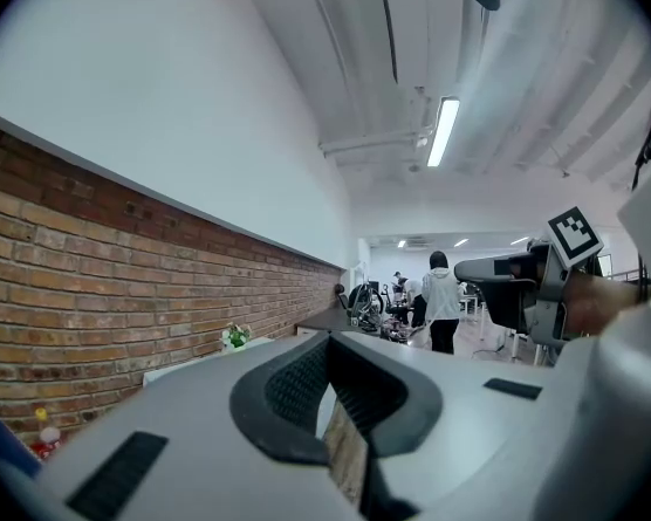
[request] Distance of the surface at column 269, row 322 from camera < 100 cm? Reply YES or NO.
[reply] NO.
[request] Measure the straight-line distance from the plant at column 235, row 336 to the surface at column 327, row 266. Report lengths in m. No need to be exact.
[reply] I get 1.94 m.
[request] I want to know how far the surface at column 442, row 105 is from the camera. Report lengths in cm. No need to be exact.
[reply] Its depth is about 118 cm.
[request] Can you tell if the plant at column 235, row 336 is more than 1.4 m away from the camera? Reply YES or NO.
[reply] NO.
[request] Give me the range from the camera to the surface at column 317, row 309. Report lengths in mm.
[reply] It's 2251 mm away.
